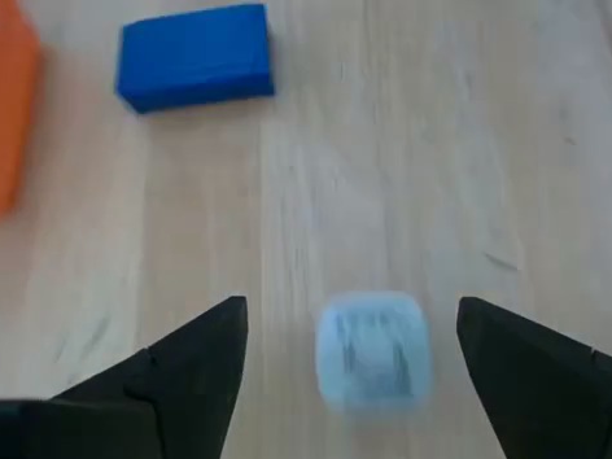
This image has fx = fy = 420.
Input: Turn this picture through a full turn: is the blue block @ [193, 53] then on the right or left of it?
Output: Left
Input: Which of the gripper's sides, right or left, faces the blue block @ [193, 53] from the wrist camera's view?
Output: Left
